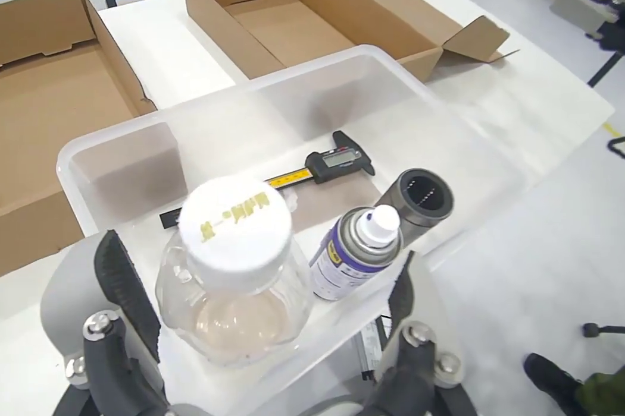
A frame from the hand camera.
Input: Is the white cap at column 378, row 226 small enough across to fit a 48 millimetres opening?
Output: yes
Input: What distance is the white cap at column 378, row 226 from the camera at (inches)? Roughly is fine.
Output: 6 inches
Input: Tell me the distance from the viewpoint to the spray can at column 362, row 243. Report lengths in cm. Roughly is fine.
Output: 17 centimetres
